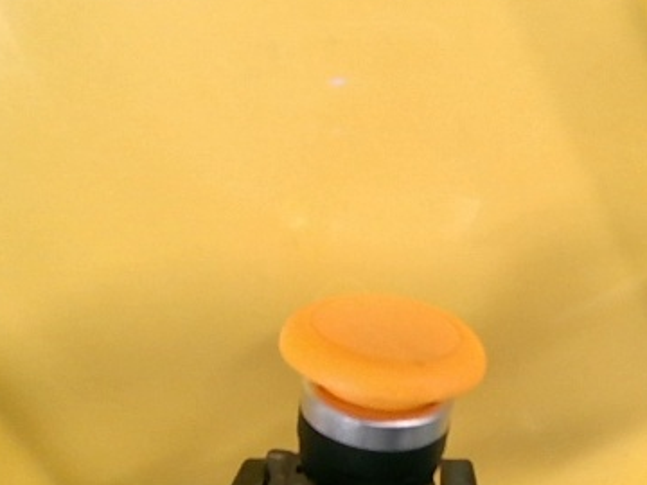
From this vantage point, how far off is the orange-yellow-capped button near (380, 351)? Roughly 0.136 metres.
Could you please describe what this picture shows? A rounded orange cap on a silver and black cylindrical base appears near the bottom of the view, in front of a plain yellow surface.
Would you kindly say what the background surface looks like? It is a mostly plain, smooth yellow surface with some soft shadows.
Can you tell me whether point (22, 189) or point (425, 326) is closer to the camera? The closer one is point (425, 326).
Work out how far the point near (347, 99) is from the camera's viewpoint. The depth is 0.191 metres.
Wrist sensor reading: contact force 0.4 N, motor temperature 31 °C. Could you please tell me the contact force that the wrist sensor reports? The reported contact force is 0.4 N.
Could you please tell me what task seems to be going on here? The task isn't clear from this photo alone, as no object is plainly being handled.
